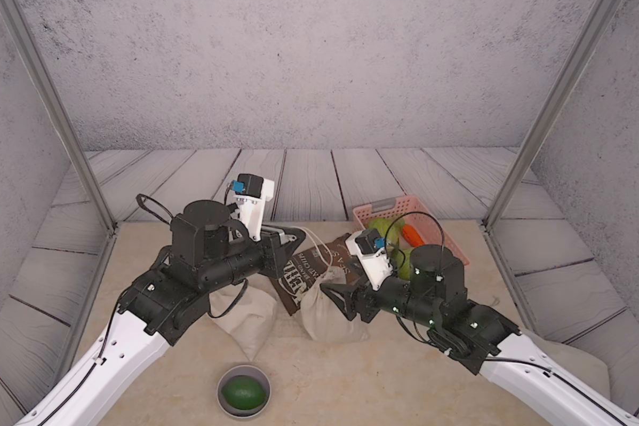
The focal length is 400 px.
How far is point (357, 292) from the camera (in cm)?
62.6
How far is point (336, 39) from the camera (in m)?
0.876
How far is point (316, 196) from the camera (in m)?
1.196
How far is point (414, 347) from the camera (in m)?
0.964
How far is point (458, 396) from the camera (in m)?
0.891
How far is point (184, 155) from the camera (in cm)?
109.7
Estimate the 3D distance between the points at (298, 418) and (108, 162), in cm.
83.3
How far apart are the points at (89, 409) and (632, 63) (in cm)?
107.5
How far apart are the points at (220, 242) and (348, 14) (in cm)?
63.2
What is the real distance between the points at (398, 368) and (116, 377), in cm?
68.8
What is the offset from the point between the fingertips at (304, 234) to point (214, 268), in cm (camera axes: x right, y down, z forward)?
-12.6, 5.0, -11.8
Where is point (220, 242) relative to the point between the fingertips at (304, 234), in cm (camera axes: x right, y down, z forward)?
-11.3, 1.6, -15.3
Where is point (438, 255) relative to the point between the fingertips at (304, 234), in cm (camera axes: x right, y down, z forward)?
17.7, 3.4, -9.2
